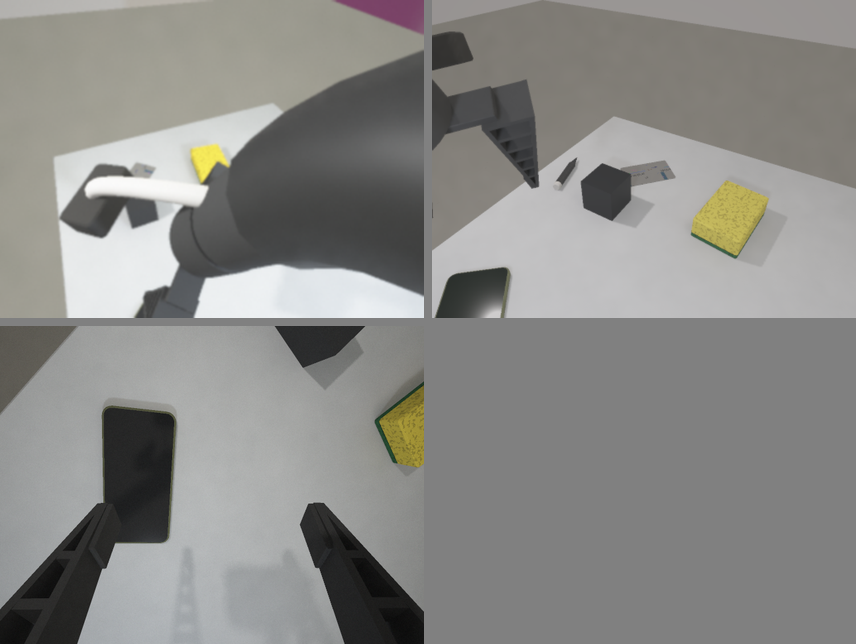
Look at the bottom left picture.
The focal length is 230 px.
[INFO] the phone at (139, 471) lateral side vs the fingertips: left
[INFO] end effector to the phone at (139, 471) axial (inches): 4.9
